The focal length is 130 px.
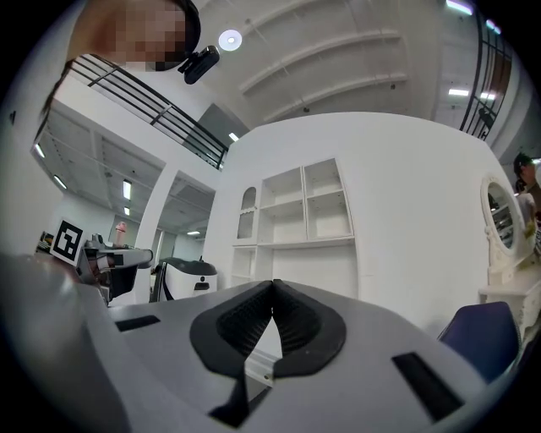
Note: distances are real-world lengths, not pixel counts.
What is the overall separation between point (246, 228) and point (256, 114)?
4.831 m

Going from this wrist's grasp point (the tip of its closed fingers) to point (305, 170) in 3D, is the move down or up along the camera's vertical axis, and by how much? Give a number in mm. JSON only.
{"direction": "up", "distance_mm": 445}

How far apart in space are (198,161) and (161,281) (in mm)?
1880

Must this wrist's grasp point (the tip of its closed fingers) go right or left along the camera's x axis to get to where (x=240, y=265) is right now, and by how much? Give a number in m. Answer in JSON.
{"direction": "left", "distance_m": 0.280}

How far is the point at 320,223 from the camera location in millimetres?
1003

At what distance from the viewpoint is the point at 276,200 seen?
133.3cm

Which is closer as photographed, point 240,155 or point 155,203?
point 155,203

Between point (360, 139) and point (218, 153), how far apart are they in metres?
2.769

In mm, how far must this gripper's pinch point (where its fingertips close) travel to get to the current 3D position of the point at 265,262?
971

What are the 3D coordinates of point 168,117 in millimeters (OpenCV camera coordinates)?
(-1904, -1846, 1615)

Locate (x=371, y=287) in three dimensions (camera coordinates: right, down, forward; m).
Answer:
(0.659, 0.458, 0.657)

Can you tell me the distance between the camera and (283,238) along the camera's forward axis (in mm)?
1137

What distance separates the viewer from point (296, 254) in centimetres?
103.0

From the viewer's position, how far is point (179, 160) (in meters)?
1.658

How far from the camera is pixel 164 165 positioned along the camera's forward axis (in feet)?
5.008

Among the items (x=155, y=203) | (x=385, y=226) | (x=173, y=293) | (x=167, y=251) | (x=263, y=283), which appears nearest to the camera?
(x=263, y=283)

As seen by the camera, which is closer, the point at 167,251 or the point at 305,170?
the point at 305,170

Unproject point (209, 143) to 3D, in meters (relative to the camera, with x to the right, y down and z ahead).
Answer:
(-1.330, -1.586, 2.346)

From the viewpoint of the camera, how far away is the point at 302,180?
37.40 inches

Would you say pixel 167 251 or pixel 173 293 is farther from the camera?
pixel 167 251

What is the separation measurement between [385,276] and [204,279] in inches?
57.99

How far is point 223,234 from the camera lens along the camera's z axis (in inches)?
63.98

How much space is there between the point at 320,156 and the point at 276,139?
2.852ft

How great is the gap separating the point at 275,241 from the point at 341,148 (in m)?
1.135

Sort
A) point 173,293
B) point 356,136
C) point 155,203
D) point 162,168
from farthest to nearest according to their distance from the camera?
point 162,168 > point 155,203 > point 356,136 > point 173,293

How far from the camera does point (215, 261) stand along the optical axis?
1.548 m

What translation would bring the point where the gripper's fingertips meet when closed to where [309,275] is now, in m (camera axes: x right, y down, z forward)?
(0.299, 0.389, 0.807)
